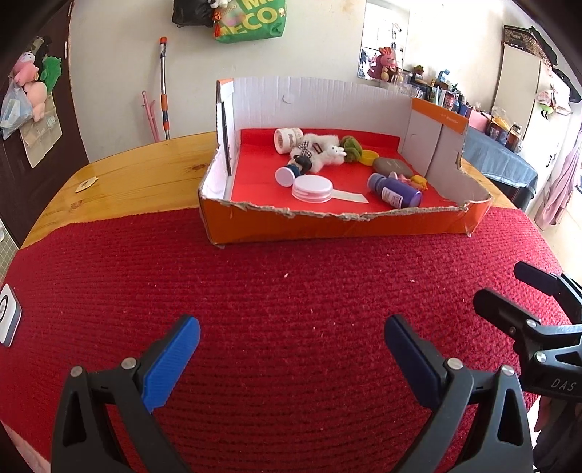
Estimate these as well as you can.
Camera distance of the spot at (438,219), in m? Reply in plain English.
About 0.168 m.
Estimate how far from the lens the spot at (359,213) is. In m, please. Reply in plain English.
0.197 m from the camera.
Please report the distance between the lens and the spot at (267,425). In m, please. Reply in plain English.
0.091 m.
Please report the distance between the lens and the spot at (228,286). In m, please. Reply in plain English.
Its depth is about 0.147 m.
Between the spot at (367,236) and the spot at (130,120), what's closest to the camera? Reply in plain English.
It's the spot at (367,236).
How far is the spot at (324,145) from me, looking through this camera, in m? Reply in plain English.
Close to 0.251 m.
